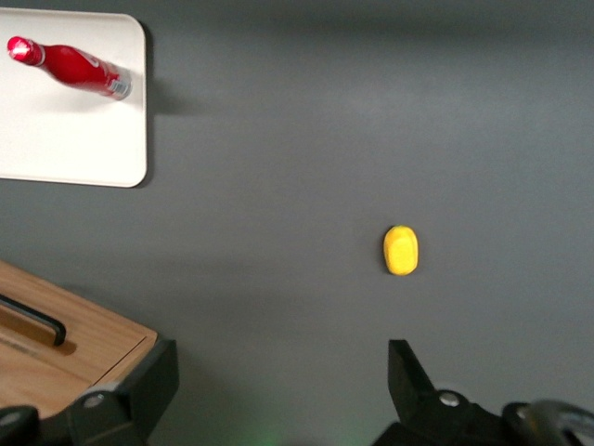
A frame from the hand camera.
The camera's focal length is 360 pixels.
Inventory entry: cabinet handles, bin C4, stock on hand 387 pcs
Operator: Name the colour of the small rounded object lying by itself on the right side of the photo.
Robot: The small rounded object is yellow.
Operator: The point at (x=56, y=334) vs the point at (x=502, y=304): is the first one farther from the camera?
Robot: No.
Operator: From this vantage point, how far off is the tray near (x=83, y=149)? Reply in plain English.
Robot: The camera is 58.9 cm from the tray near (x=83, y=149).
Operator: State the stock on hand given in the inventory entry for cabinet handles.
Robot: 387 pcs
Operator: Which of the point at (x=445, y=416) or the point at (x=318, y=83) is the shorter distance from the camera? Reply in plain English.
Robot: It looks like the point at (x=445, y=416) is nearer.
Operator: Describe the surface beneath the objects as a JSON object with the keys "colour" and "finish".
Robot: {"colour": "grey", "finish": "smooth"}
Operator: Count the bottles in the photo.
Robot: There is one bottle.
